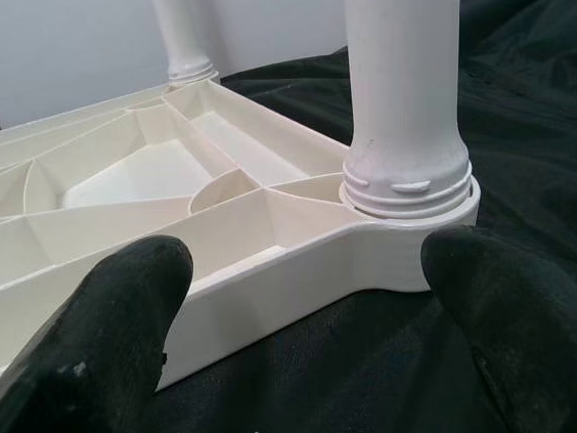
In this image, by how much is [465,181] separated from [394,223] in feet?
0.095

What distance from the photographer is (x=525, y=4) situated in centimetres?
39.2

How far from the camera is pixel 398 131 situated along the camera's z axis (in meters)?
0.134

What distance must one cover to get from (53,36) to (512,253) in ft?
1.865

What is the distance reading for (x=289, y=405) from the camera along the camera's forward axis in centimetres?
12.5

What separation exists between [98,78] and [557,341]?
1.830 ft

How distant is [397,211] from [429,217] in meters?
0.010

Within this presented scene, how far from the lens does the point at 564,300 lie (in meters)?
0.066

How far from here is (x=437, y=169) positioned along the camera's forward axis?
136 mm

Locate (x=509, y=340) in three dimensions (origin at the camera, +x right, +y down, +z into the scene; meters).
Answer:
(0.039, 0.022, 0.074)

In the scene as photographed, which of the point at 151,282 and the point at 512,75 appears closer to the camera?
the point at 151,282

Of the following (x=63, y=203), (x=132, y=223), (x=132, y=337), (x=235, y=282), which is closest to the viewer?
(x=132, y=337)

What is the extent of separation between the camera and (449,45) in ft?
0.405

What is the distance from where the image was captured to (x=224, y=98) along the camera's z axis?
1.145 feet

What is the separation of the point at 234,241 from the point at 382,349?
7.3 cm

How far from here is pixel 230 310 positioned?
0.451 feet

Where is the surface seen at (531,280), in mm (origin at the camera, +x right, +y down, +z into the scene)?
(41, 11, 71)

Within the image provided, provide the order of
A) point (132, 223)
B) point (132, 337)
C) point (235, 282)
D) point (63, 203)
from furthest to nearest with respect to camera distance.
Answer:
point (63, 203), point (132, 223), point (235, 282), point (132, 337)

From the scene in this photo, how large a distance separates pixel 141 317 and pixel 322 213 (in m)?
0.092

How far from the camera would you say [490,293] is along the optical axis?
0.259 feet

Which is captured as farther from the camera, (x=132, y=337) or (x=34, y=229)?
(x=34, y=229)

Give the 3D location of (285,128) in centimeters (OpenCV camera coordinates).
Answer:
(-0.2, -5.4, 25.4)

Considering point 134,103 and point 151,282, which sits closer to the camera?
point 151,282
